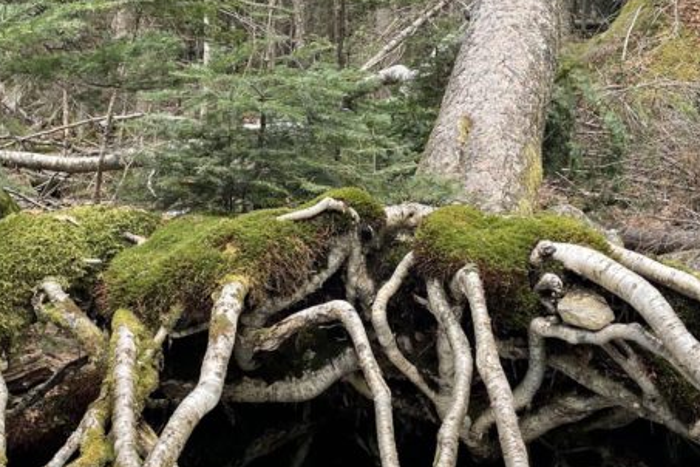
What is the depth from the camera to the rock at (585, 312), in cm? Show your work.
Opposite edges: (555, 312), (614, 312)
Actual span parallel to the image plane ≈ 22.8 cm
Span in pixels = 614 - 555 = 59 px
Focal length ≈ 870 px
Depth = focal length × actual span / span in pixels = 870 × 22.8 / 59 = 336.2 cm
